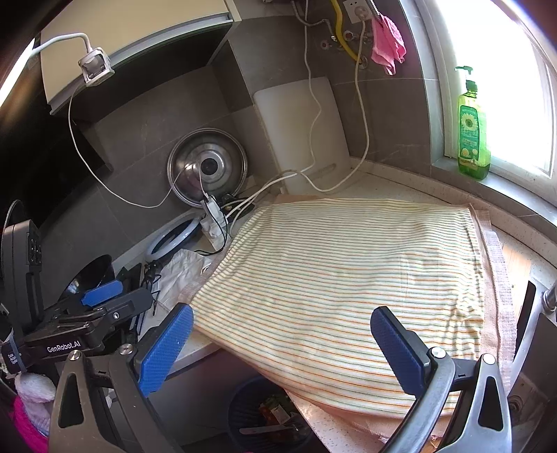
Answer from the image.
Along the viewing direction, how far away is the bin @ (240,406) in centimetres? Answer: 53.7 cm
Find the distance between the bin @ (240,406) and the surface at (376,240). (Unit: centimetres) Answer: 63.5 cm
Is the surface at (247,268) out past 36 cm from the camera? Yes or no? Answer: yes
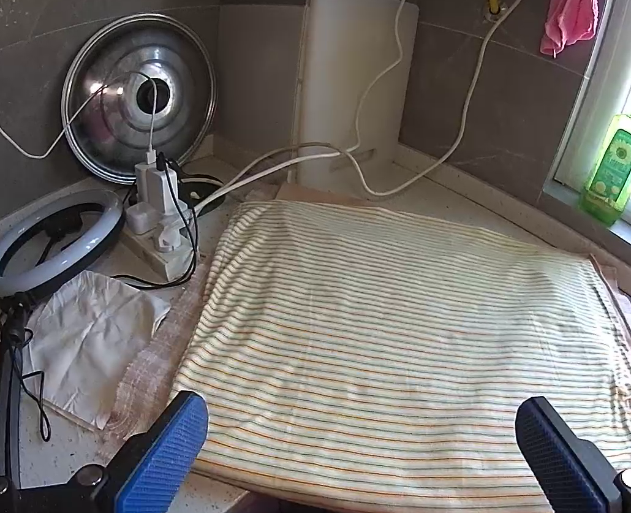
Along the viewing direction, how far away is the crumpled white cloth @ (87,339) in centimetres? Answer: 39.5 cm
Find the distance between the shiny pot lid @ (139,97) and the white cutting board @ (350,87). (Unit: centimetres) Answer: 37.5 cm
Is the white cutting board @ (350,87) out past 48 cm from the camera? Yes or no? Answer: yes
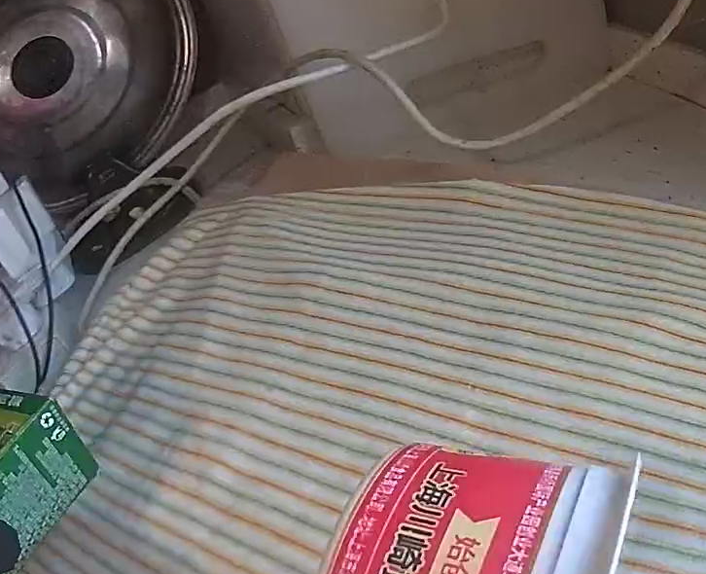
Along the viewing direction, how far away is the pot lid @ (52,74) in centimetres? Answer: 53.3 cm
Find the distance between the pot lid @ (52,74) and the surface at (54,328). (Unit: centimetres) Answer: 29.2 cm
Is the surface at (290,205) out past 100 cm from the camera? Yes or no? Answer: no
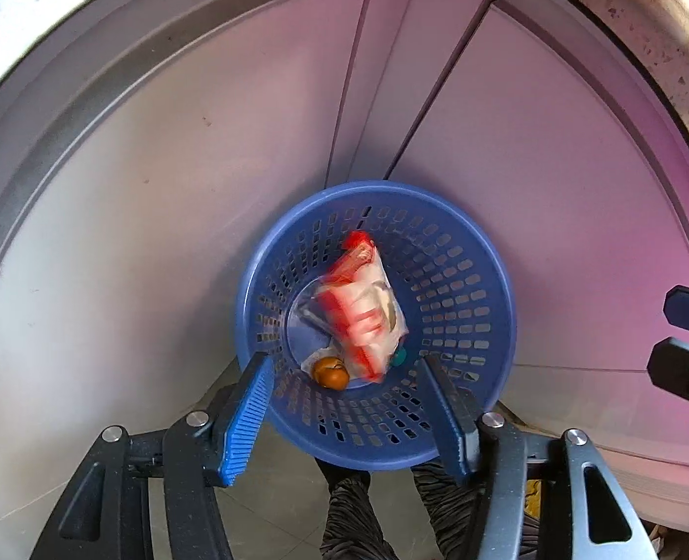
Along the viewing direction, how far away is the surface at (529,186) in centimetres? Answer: 22.9 cm
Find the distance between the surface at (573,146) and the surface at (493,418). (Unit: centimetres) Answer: 21.1 cm
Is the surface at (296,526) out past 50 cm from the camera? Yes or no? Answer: yes
